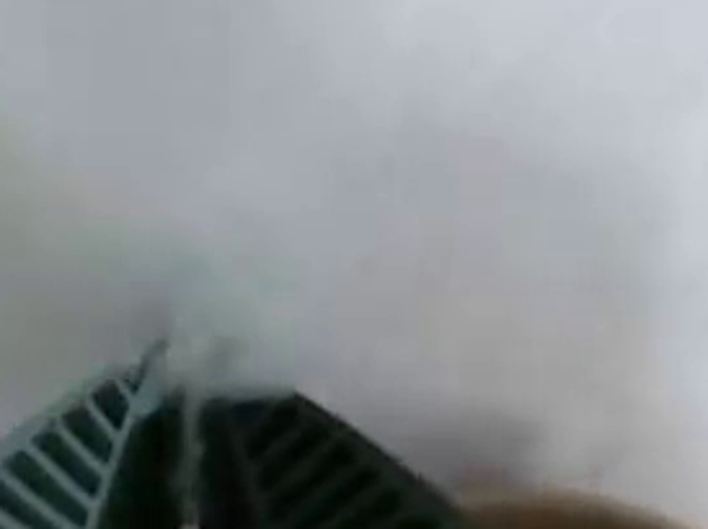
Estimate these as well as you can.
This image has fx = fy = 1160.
Find the distance between the point at [311, 323] and the camera. Answer in a sentence.
The point at [311, 323] sits 0.117 m from the camera.

What's the distance to the point at [122, 527] from the camera position? Answer in a sentence.
Measured from the camera, the point at [122, 527] is 0.105 m away.

What's the depth to the point at [236, 76]? Answer in a sentence.
Looking through the camera, the point at [236, 76] is about 0.100 m away.

how far away is the point at [311, 323] from the point at [14, 290]
Answer in a sentence.
The point at [311, 323] lies at a distance from the point at [14, 290] of about 0.030 m.

Estimate the extra distance from the camera to the point at [626, 455] compared with the point at [210, 24]. Answer in a sentence.
The front-to-back separation from the point at [210, 24] back to the point at [626, 455] is 0.033 m.

